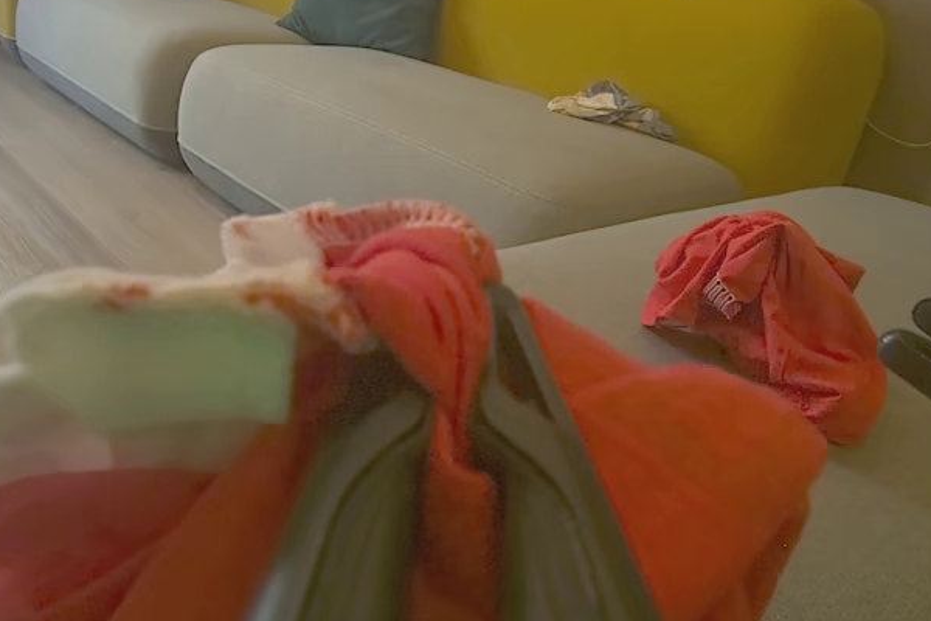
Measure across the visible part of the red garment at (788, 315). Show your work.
Physical size ≈ 16.6 cm
Endpoints: (672, 243), (885, 375)
Size in pixels = sqrt((885 - 672)^2 + (375 - 243)^2) = 251 px
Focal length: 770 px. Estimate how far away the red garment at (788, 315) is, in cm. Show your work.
Depth = focal length * physical size / size in pixels = 770 * 16.6 / 251 = 50.9 cm
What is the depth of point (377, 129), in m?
1.25
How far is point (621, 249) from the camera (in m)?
0.78
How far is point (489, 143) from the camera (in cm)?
115.3
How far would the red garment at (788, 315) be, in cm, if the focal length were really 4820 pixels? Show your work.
Depth = focal length * physical size / size in pixels = 4820 * 16.6 / 251 = 318.8 cm
